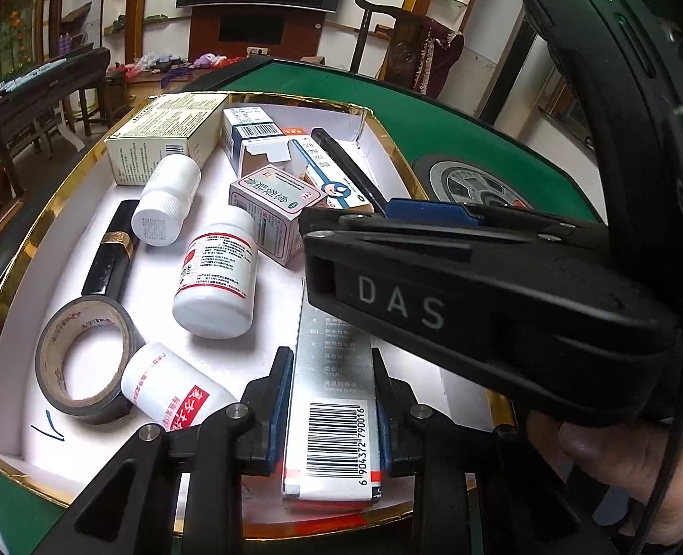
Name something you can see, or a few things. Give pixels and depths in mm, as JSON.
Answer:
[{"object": "tape roll", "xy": [88, 358], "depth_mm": 100}, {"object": "bottles", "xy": [216, 277], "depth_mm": 112}, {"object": "silver box", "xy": [332, 405], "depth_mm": 85}]

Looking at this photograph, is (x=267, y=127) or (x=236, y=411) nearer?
(x=236, y=411)

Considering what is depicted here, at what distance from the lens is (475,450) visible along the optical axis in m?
0.062

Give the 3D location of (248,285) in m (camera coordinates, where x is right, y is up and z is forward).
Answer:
(-0.040, -0.003, 0.122)

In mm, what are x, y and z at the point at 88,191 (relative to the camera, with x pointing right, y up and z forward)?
(-166, 59, 133)

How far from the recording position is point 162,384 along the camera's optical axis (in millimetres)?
85

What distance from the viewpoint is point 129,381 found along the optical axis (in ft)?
0.271

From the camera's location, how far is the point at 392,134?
340 millimetres

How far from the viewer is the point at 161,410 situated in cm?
8.2

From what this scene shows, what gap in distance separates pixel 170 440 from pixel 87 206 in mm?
169

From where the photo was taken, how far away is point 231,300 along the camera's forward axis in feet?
0.369

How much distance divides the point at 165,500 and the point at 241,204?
145mm

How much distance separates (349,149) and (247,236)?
183 millimetres

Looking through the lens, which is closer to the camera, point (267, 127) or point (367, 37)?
point (267, 127)

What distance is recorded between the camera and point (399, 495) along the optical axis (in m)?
0.103

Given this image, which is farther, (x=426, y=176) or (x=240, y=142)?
(x=426, y=176)

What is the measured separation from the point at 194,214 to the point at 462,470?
0.192 meters

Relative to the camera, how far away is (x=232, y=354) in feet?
0.409
